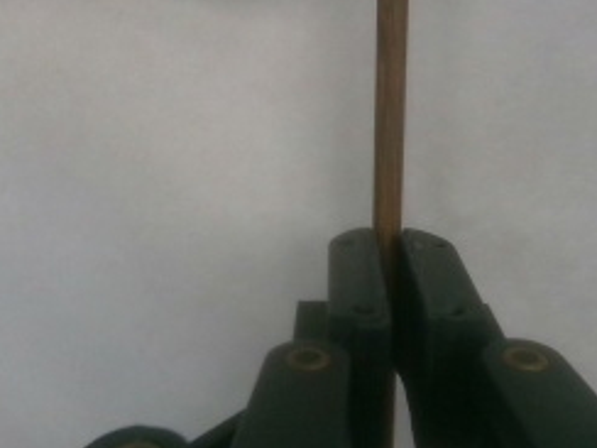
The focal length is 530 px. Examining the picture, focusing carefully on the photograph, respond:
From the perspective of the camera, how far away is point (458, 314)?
0.069 metres

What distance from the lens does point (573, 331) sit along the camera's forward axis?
123 mm

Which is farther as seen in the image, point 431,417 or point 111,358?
point 111,358

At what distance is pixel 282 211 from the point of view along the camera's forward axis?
0.415 ft

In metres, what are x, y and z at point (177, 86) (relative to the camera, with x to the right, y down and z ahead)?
(-0.028, -0.032, 0.127)

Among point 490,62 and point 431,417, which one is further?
point 490,62

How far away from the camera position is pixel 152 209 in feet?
0.421

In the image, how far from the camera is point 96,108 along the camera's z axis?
0.128 meters

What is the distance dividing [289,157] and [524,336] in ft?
0.233

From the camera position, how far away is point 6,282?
13.0cm

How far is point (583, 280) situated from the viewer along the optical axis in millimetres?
123

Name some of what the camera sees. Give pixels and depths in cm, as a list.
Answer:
- thin brown wooden chopstick [387, 89]: 8.7 cm

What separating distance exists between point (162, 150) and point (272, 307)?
4.5 centimetres

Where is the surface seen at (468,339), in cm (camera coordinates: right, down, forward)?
(2.2, 1.5, 6.8)

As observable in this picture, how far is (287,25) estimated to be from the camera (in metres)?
0.126

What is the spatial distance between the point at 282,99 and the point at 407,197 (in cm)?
3.7

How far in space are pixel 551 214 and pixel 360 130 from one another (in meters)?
0.050
